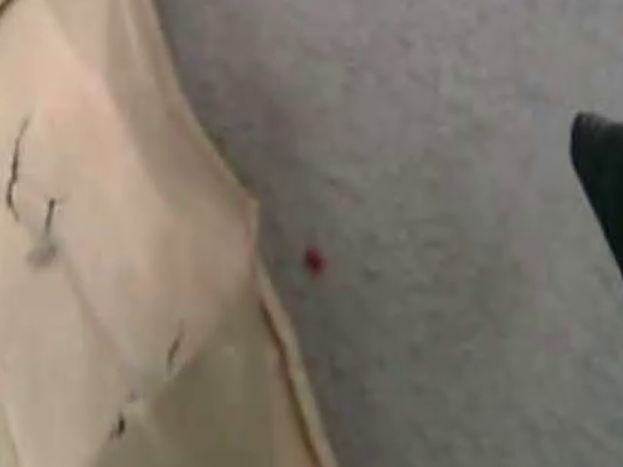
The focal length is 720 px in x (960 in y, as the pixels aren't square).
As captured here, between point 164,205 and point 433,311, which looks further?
point 433,311

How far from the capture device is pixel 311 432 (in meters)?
0.196

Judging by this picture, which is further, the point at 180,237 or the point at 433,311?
the point at 433,311

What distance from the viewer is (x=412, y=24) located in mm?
253

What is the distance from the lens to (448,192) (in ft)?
0.783

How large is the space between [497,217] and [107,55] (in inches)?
4.94

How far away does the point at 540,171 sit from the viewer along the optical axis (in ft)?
0.802

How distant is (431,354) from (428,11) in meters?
0.088

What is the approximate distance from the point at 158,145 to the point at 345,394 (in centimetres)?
7.9

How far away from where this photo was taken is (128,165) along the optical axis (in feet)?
0.592

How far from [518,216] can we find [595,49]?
0.054m

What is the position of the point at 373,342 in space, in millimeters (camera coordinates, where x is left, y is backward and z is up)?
(-17, -225, -24)

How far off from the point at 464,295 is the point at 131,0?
0.119m

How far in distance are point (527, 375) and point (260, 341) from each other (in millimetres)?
88

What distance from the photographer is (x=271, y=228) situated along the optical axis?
0.229 m

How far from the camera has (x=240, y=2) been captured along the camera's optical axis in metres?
0.249

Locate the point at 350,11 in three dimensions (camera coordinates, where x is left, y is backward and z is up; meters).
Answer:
(-0.013, -0.252, 0.057)

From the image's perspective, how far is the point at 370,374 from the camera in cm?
22.3

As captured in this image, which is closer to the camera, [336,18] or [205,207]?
[205,207]

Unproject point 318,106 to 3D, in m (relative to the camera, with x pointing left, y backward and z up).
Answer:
(-0.002, -0.241, 0.031)

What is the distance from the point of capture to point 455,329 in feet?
0.753
